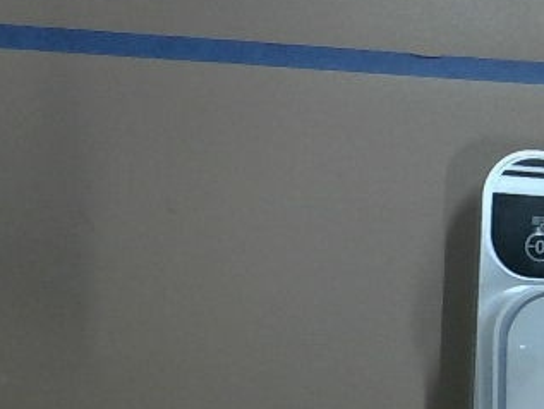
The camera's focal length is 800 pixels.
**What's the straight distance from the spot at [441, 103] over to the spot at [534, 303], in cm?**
About 10 cm apart.

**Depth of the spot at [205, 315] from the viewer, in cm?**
I'd estimate 32 cm.

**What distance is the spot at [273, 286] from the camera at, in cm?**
It's about 33 cm away.

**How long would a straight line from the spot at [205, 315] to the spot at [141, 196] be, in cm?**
5 cm

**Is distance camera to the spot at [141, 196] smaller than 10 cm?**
no

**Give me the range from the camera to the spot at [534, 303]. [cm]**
It's roughly 30 cm from the lens.

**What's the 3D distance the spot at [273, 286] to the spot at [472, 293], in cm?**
They're about 8 cm apart.

